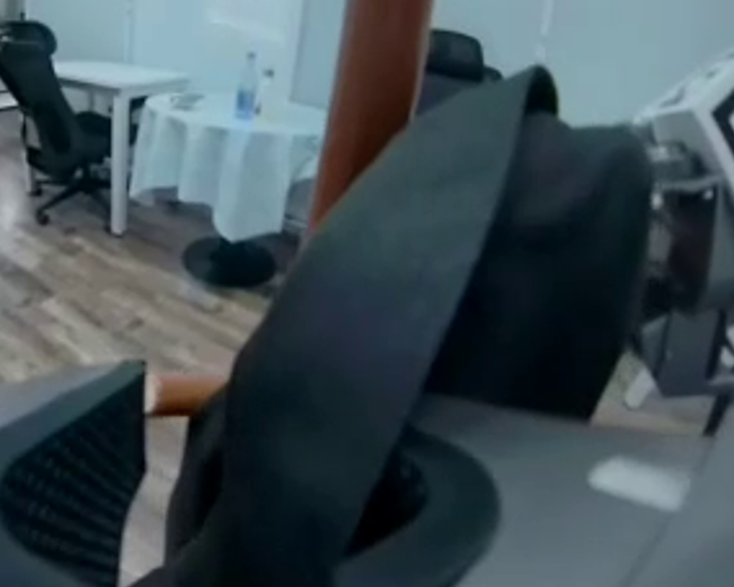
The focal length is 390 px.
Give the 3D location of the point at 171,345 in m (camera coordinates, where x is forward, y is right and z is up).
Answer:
(1.257, -0.644, -0.207)

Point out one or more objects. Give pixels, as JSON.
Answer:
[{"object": "garment", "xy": [412, 280]}]

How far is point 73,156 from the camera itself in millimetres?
1306

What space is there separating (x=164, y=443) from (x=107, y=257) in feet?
3.16

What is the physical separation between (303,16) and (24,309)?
183.0 cm

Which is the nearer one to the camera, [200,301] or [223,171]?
[223,171]

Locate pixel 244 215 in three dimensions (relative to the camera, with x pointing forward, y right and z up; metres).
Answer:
(1.203, -0.383, 0.241)

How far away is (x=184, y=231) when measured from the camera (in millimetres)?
1849

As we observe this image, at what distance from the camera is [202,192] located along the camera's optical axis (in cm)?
115.9

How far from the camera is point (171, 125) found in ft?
3.49

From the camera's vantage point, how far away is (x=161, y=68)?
178.0cm

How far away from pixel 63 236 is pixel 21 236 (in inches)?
8.30

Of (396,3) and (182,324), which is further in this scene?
(182,324)

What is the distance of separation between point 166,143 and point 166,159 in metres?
0.05

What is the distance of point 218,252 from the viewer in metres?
1.75

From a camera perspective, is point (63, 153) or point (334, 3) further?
point (334, 3)

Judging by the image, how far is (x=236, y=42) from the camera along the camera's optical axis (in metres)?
1.67

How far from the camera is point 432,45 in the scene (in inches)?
57.53
